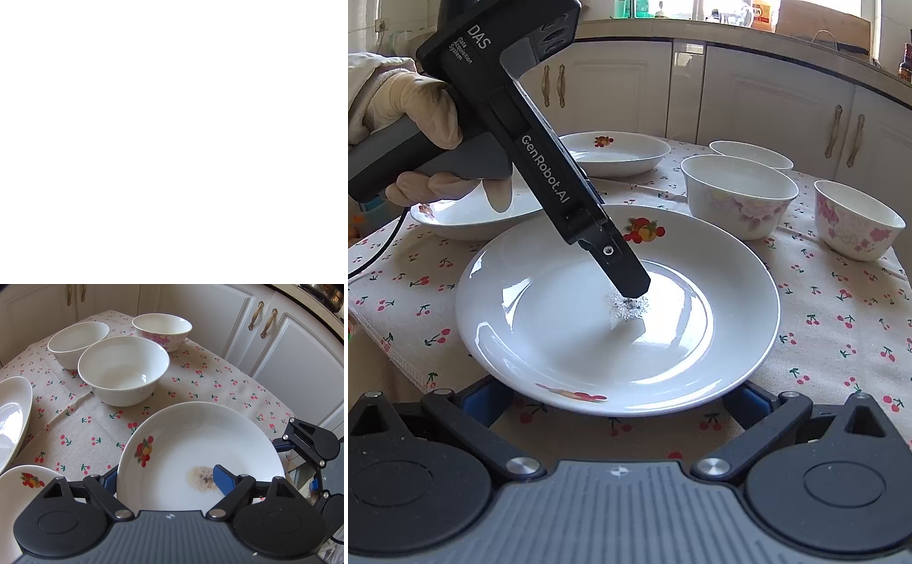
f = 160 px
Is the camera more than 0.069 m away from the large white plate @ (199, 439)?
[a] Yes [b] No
[a]
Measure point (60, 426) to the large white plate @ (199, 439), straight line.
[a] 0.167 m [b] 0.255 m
[a]
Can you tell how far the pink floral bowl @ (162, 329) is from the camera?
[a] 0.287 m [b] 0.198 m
[a]
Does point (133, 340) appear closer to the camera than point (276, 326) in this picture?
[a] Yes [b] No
[a]
